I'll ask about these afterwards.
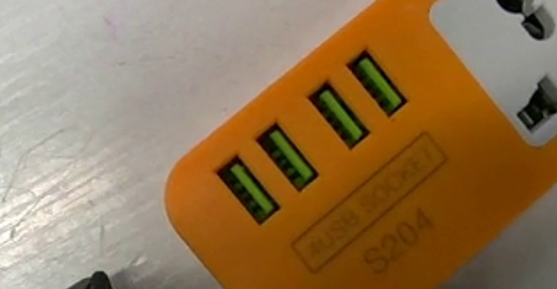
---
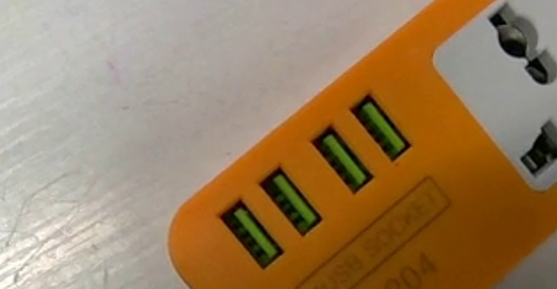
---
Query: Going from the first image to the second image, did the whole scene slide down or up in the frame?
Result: down
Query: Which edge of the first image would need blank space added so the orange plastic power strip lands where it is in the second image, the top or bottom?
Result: top
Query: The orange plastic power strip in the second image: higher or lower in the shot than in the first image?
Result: lower
